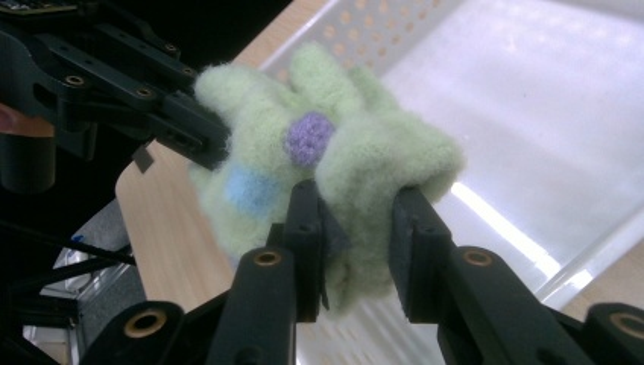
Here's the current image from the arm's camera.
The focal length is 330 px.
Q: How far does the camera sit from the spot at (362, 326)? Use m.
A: 0.203
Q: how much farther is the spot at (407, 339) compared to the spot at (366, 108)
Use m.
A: 0.090
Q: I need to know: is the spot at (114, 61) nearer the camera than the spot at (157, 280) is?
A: yes
